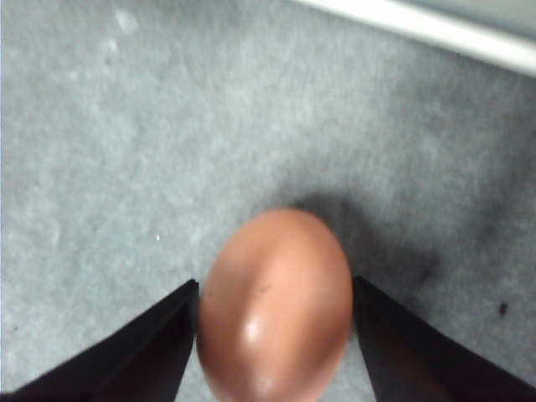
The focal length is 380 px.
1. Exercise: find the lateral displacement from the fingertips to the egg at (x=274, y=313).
left 1 millimeter
